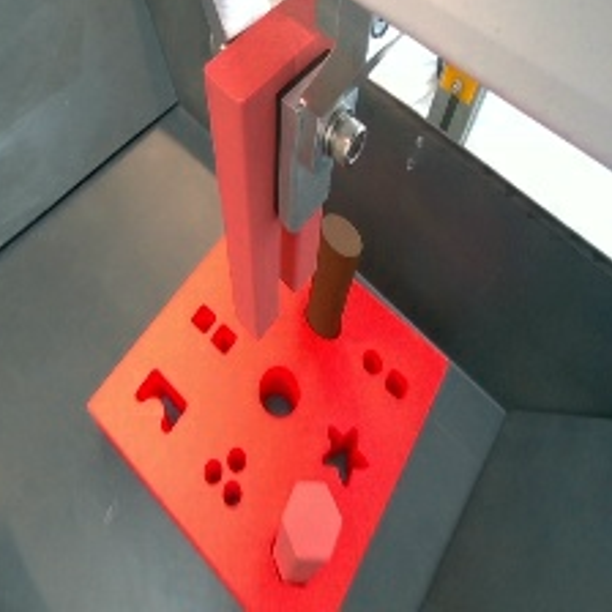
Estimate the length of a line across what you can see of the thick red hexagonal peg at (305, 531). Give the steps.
Physical size ~ 3.2 cm
Edge pixels: (279, 524), (337, 541)
Apparent size = sqrt((337 - 279)**2 + (541 - 524)**2) = 60 px
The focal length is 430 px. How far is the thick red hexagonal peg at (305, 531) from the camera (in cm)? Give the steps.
Distance = focal length * physical size / apparent size = 430 * 3.2 / 60 = 22.9 cm
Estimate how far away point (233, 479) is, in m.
0.339
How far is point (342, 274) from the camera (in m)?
0.328
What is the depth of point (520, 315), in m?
0.380
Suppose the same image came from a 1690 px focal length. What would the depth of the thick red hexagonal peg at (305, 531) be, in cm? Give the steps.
Distance = focal length * physical size / apparent size = 1690 * 3.2 / 60 = 90.1 cm
